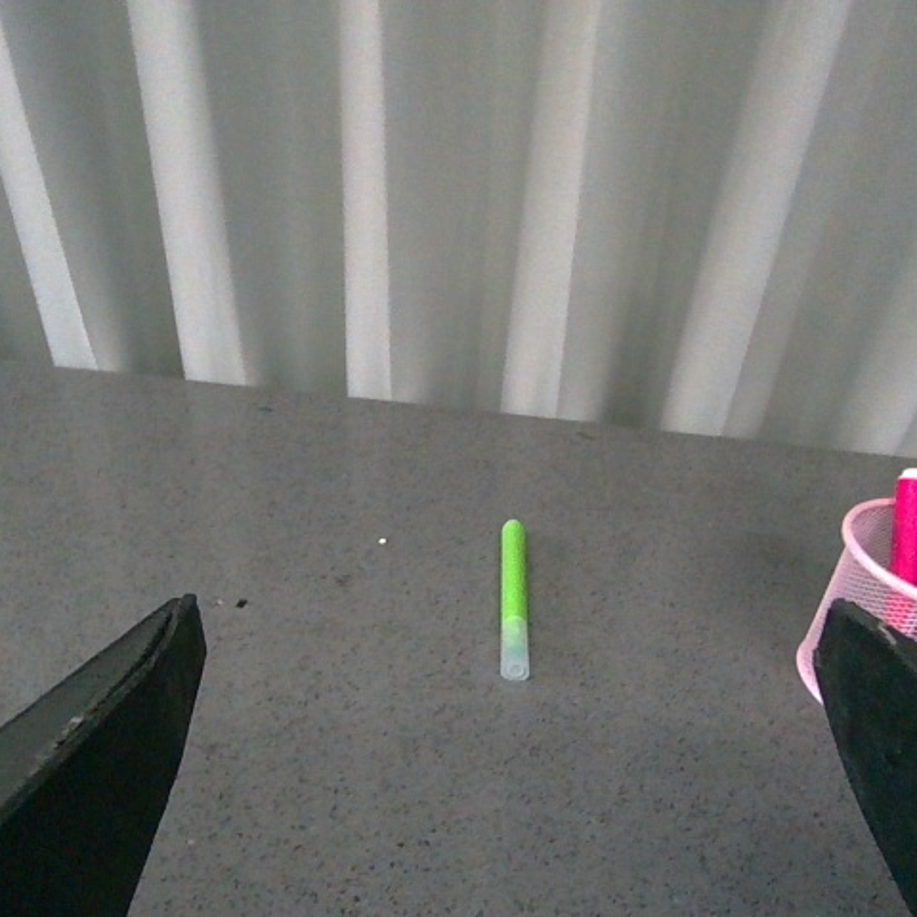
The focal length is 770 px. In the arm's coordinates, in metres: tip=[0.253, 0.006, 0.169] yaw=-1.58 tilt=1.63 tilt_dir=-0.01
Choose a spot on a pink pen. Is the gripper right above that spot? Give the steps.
Pink pen: at (912, 514)
Spot straight below the gripper: below the image
Offset right in the image ≈ 0.235 m
Offset up in the image ≈ 0.248 m
Image right, in the arm's axes = (cos(yaw), sin(yaw)) = (cos(-1.58), sin(-1.58)) = (-0.009, -1.000)
Image up, in the arm's axes = (-sin(yaw), cos(yaw)) = (1.000, -0.009)
Move = offset right * image right + offset up * image up = 0.235 * (-0.009, -1.000) + 0.248 * (1.000, -0.009) = (0.246, -0.237) m
New position = tip + move = (0.253, 0.006) + (0.246, -0.237) = (0.499, -0.231) m
Distance to move = sqrt(0.246^2 + (-0.237)^2) = 0.342 m
Lined up (within 0.02 m)? 0.342 >= 0.02, so no
